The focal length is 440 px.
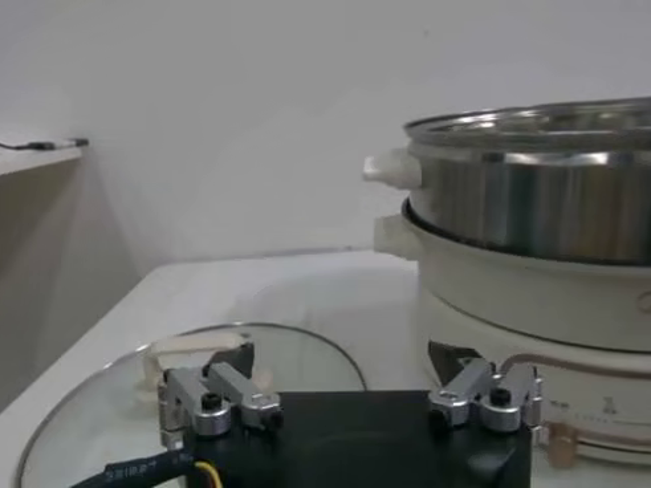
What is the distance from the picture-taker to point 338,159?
69.0 cm

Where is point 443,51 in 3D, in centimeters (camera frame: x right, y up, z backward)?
(17.1, 27.9, -63.2)

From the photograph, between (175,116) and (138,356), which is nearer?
(138,356)

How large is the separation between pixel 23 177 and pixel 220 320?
0.453m

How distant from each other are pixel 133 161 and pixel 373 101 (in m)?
0.393

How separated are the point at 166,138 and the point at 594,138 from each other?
0.614 metres

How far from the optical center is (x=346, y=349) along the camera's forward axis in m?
0.458

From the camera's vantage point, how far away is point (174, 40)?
63.7 centimetres

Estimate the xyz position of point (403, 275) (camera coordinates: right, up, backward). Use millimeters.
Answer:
(111, -45, -624)

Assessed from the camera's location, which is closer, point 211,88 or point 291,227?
point 211,88

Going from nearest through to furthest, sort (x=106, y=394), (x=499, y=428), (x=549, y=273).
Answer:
(x=499, y=428)
(x=549, y=273)
(x=106, y=394)

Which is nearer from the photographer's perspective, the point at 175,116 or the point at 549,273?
the point at 549,273

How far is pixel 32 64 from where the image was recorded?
0.654 metres

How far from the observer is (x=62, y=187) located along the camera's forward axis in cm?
71.4

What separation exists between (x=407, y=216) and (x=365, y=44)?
14.95 inches

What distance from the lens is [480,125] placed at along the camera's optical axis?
1.477 feet

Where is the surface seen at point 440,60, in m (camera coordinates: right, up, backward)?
(0.168, 0.267, -0.637)

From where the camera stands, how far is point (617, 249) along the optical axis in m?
0.237

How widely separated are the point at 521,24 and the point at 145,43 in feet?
1.788

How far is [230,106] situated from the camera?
0.667 meters

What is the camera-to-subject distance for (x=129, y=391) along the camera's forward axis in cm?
41.1

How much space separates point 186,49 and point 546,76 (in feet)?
1.743

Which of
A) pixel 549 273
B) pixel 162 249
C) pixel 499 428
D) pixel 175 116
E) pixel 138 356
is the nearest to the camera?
pixel 499 428
